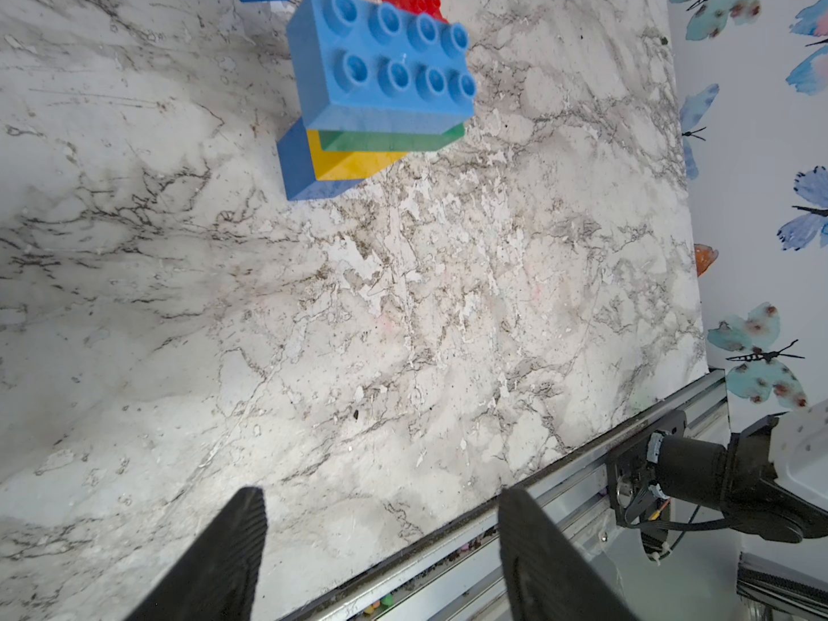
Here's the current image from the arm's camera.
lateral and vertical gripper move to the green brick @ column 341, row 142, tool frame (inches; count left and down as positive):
(0.5, -2.7)
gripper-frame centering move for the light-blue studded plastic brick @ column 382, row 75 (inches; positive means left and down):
(-0.1, -3.5)
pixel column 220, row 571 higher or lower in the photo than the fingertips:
lower
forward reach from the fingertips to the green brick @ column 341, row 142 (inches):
3.5
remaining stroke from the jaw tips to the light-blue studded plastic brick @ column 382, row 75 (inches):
2.8
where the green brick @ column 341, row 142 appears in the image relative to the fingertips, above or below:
above
